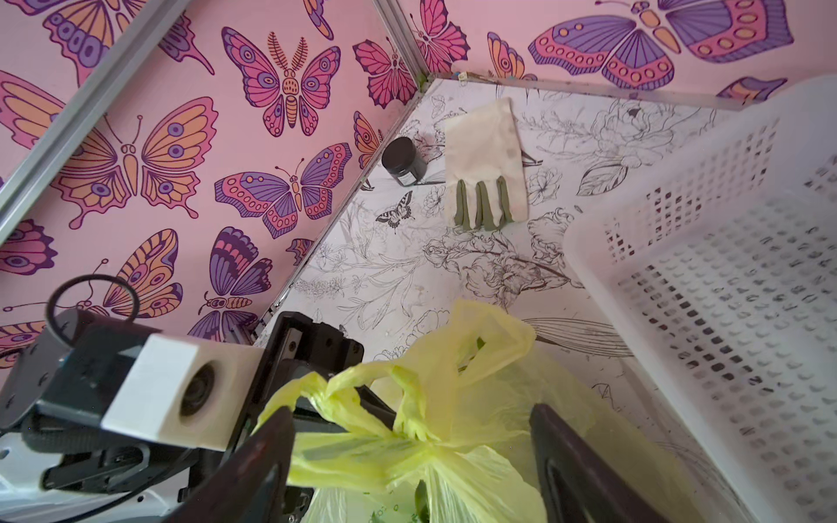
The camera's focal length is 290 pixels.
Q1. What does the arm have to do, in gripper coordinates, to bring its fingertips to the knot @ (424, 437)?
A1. right 0.5 cm, then down 4.2 cm, then forward 2.4 cm

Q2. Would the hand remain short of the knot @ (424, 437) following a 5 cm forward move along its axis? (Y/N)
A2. N

